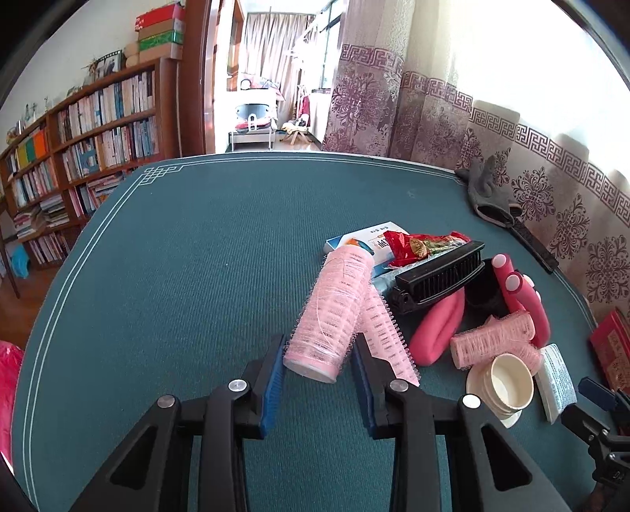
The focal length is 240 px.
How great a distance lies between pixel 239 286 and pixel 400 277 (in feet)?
0.406

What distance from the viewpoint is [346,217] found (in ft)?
0.905

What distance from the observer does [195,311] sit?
16.7 cm

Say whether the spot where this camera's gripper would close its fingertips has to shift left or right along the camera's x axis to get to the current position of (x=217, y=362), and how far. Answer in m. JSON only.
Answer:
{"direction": "left", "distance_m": 0.067}

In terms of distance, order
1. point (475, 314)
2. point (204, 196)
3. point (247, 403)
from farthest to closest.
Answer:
point (204, 196) > point (475, 314) > point (247, 403)

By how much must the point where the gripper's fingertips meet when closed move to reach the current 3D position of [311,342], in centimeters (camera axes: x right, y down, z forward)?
(-0.3, -0.7, -2.9)

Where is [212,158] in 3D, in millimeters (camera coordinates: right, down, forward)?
(-192, -215, 370)

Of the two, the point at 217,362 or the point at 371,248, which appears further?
the point at 371,248

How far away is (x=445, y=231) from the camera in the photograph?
0.954 ft

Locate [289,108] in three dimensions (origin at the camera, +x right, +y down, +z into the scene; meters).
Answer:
(-0.519, -2.975, 3.491)

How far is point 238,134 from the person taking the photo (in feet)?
8.265

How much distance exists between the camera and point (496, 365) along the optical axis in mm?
139

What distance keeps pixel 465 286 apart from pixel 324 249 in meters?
0.143

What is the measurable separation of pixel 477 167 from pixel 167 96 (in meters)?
1.303

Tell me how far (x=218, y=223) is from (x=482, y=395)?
0.290 m

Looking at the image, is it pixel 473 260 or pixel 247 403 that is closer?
pixel 247 403

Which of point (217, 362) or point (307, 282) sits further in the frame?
point (307, 282)

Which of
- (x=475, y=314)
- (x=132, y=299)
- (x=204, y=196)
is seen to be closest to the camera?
(x=132, y=299)

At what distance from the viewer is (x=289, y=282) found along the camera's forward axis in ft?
0.653

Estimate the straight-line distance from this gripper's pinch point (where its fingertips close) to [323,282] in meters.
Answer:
0.033

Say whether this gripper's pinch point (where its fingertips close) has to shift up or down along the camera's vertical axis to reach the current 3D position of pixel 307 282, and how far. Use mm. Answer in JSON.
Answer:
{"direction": "up", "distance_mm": 31}

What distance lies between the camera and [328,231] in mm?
253

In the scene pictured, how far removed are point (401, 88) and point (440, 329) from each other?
1.792ft

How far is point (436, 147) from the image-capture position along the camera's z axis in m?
0.483

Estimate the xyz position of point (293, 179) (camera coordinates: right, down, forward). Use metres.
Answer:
(-0.038, -0.143, 0.331)

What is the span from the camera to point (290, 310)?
180 mm

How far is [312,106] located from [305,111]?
0.142m
